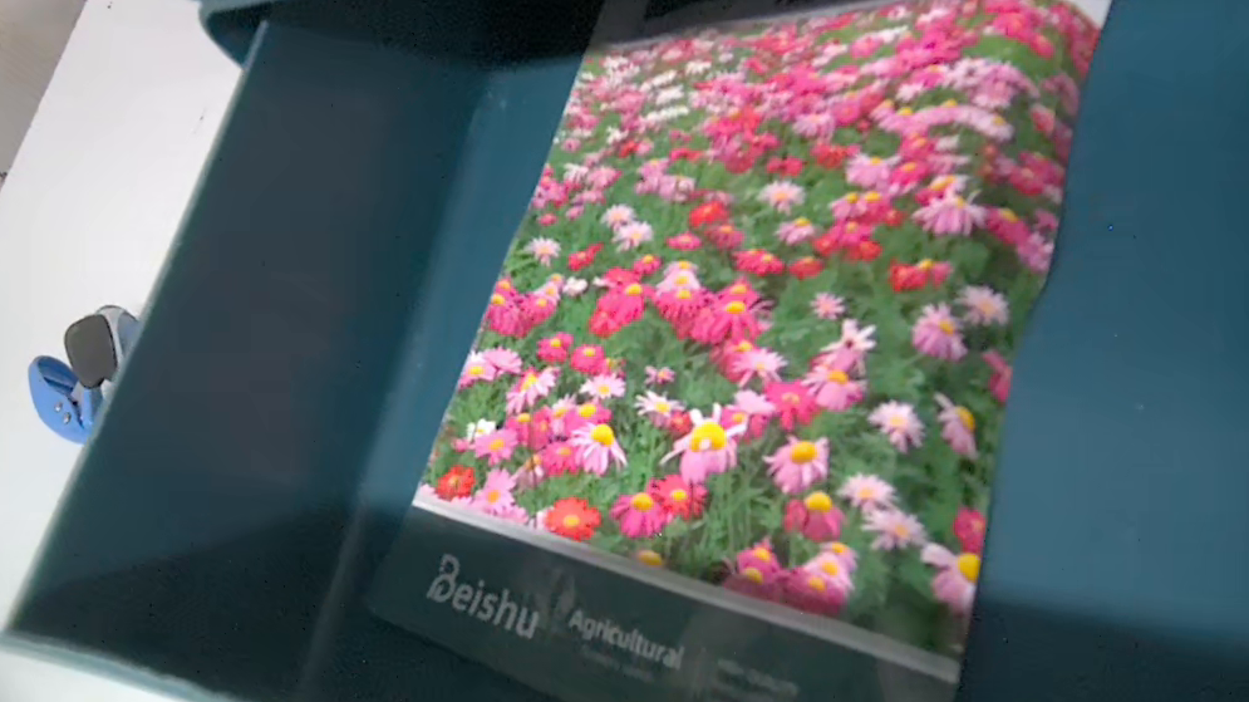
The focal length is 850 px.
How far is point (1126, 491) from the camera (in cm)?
11.7
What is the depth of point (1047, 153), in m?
0.13
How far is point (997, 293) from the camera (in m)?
0.12
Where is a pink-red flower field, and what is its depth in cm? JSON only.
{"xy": [757, 308], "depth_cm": 13.9}
